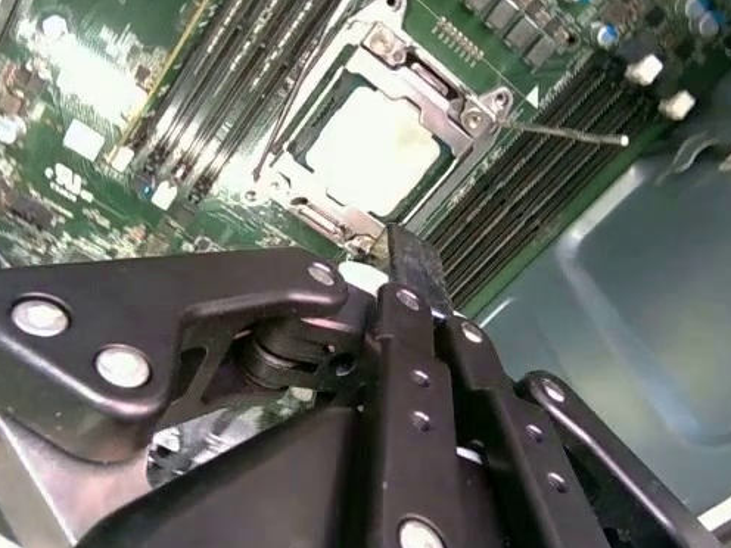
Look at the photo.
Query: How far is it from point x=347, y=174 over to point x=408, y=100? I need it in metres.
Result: about 0.037 meters
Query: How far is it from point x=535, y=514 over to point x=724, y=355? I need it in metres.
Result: about 0.125 meters
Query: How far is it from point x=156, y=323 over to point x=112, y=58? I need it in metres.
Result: about 0.179 meters
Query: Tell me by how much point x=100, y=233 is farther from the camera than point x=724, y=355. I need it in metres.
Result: about 0.086 meters
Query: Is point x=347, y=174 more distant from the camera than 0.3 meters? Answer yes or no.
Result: no
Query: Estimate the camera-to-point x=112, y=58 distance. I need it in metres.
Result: about 0.221 meters
